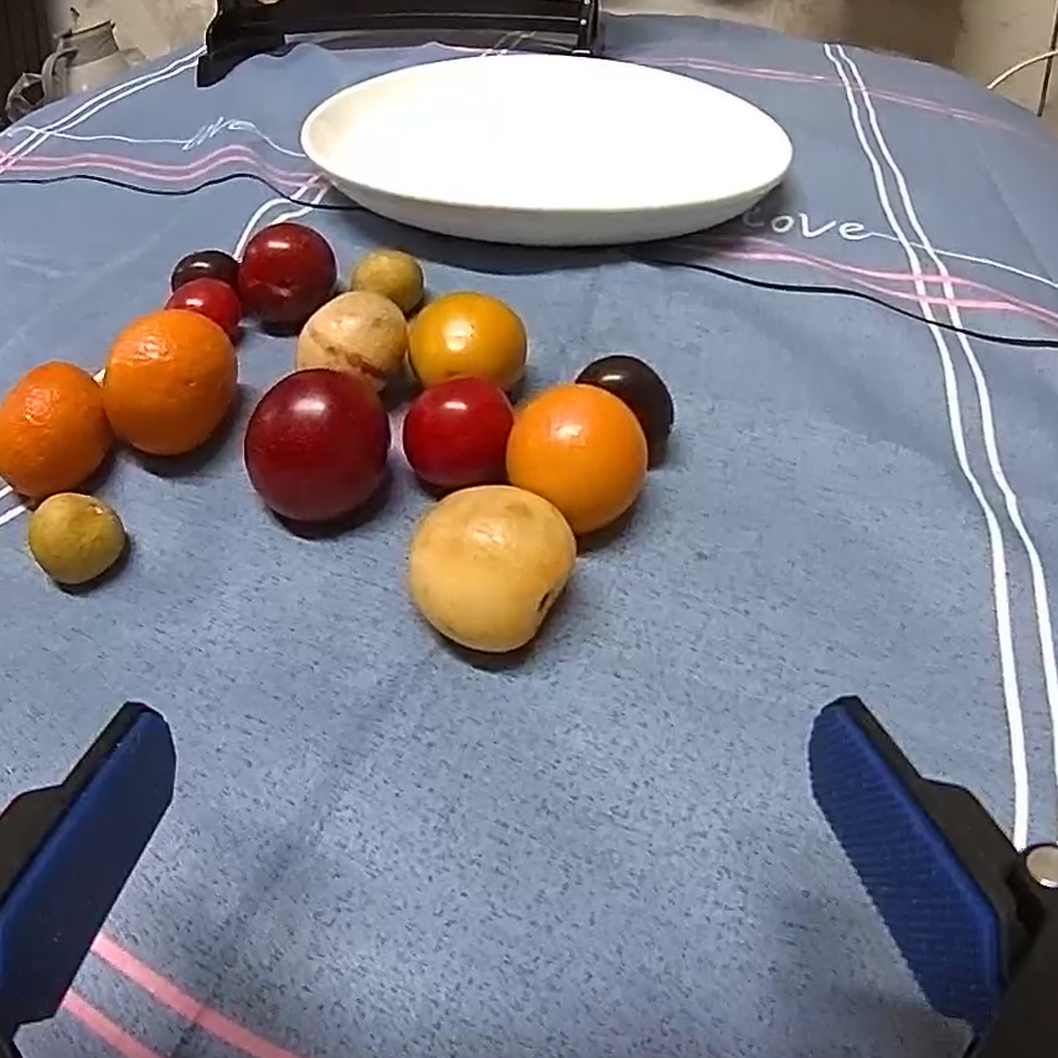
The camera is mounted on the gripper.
The distance between the camera and the small yellow fruit at 378,264 comes out to 275 mm.
Out of the white plate and the orange at 578,449, the one further from the camera is the white plate.
Measured from the camera, the pale yellow fruit at 495,550 is 166 mm away.
The real width of the pale yellow fruit at 495,550 is roughly 35 mm.
